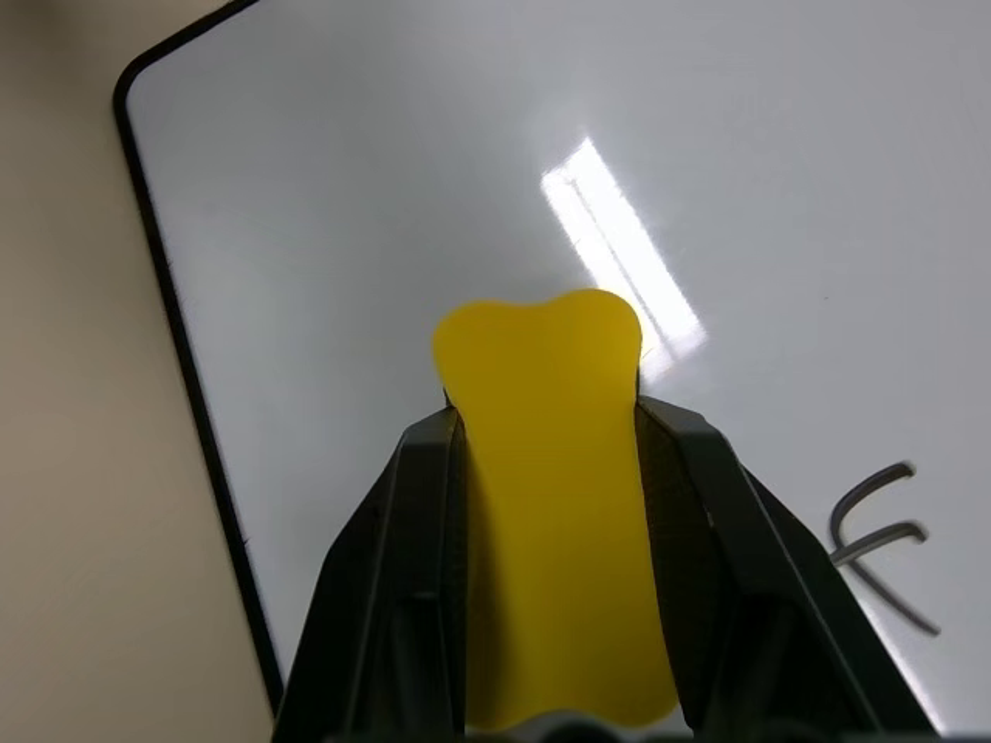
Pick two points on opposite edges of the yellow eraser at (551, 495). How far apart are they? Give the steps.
Real size: about 6.0 cm
Edges: (533, 303), (572, 709)
Apparent size = sqrt((572 - 533)^2 + (709 - 303)^2) = 408 px
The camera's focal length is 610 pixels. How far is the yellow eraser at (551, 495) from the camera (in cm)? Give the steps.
Distance = focal length * real size / apparent size = 610 * 6.0 / 408 = 9.0 cm
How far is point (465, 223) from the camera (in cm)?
14.1
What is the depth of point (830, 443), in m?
0.114
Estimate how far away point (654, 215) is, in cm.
13.1
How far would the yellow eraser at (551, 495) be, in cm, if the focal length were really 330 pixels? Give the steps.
Distance = focal length * real size / apparent size = 330 * 6.0 / 408 = 4.9 cm
